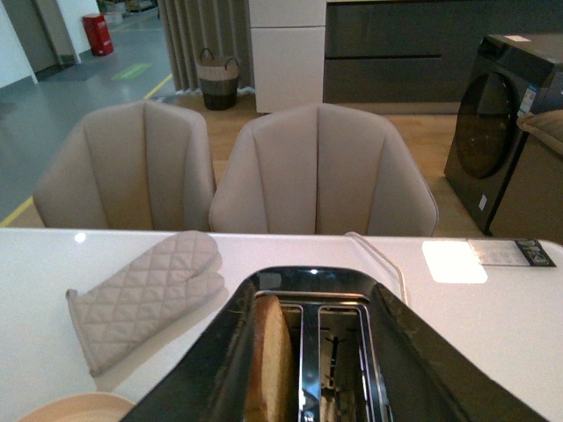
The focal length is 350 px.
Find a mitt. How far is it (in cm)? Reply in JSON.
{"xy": [142, 295], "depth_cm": 54.1}
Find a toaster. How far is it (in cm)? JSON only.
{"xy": [309, 279], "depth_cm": 35.2}
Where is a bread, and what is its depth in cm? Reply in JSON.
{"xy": [268, 360], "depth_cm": 25.3}
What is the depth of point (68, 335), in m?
0.520
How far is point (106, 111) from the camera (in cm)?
89.2
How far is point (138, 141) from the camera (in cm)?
89.5
